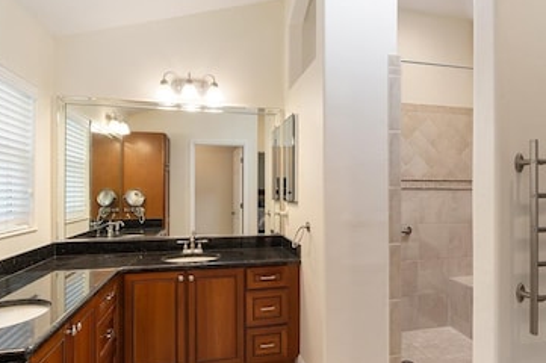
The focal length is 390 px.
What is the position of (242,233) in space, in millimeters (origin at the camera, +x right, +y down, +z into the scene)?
(-242, 469, 3511)

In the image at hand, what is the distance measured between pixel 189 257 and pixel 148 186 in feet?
2.39

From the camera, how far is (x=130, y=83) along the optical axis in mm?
3403

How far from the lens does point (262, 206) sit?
3.52 meters

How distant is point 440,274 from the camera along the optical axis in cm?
372

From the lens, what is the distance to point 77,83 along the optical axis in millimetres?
3341

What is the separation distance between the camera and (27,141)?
117 inches

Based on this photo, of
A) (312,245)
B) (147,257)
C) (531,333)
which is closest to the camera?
(531,333)

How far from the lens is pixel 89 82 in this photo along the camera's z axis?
3352 mm

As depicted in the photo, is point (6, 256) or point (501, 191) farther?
point (6, 256)

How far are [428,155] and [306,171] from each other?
1643 mm

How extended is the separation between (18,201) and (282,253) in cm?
185

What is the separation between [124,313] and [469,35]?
3958 millimetres

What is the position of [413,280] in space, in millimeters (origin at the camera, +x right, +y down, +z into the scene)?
(1390, 975, 3689)

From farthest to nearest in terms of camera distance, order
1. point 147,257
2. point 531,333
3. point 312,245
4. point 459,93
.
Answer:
point 459,93 > point 147,257 > point 312,245 > point 531,333

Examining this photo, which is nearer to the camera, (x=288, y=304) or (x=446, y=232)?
(x=288, y=304)

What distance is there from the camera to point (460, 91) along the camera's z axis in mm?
3807

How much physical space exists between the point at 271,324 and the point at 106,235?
1557 millimetres

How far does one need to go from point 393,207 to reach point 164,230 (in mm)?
2000

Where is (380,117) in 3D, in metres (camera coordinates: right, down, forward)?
(0.67, -0.39, 2.36)

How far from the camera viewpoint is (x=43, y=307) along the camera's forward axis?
193cm

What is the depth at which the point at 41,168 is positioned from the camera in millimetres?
3140

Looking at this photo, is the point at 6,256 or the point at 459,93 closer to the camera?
the point at 6,256
